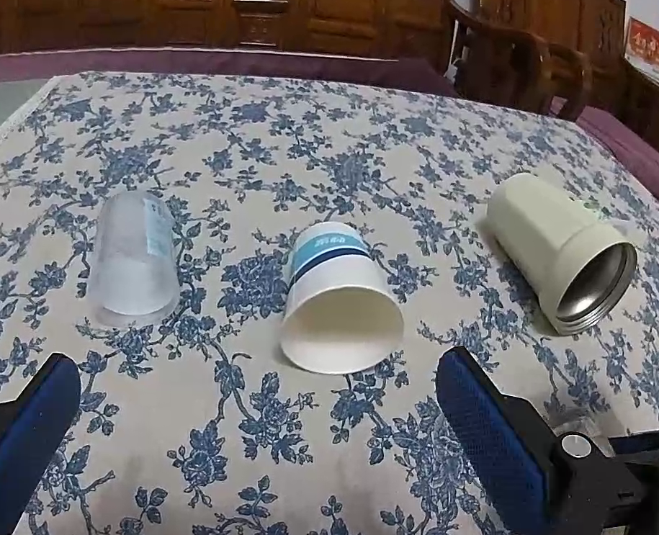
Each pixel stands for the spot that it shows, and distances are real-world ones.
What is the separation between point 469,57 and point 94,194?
3.513 ft

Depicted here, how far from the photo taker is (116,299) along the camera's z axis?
261 millimetres

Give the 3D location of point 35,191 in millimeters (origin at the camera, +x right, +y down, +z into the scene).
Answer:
(-274, -68, 344)

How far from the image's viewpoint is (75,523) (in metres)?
0.165

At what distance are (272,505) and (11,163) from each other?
0.419m

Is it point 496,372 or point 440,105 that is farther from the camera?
point 440,105

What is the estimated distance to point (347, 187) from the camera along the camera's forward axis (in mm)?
434

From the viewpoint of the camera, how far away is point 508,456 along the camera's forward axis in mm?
83

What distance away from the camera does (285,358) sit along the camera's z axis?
0.271m

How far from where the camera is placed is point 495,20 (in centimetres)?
124.5

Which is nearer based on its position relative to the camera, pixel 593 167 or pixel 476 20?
pixel 593 167

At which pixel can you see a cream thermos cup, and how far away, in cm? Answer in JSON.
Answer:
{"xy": [560, 259], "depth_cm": 29.6}

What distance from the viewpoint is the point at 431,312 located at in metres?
0.326

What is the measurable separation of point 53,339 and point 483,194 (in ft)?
1.440

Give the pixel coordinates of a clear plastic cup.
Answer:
(133,261)

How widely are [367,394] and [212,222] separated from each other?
0.192 m

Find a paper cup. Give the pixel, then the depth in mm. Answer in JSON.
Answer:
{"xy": [338, 300], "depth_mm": 239}

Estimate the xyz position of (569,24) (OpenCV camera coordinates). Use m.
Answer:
(0.912, -0.835, 1.260)

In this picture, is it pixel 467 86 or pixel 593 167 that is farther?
pixel 467 86

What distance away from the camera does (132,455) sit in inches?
7.95

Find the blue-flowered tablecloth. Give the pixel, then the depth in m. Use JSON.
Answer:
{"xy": [232, 475], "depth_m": 0.209}
